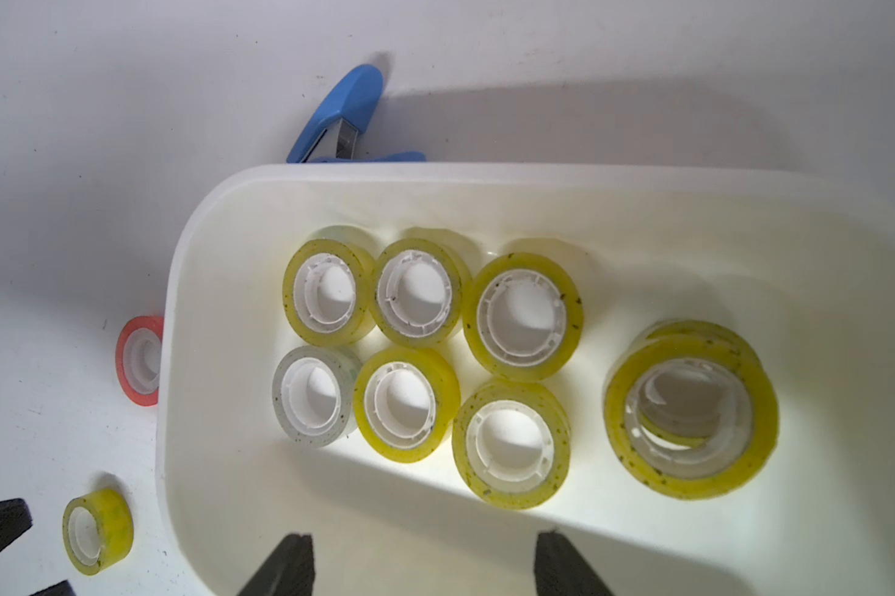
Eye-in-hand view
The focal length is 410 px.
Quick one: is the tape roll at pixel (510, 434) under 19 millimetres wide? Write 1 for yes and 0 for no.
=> 0
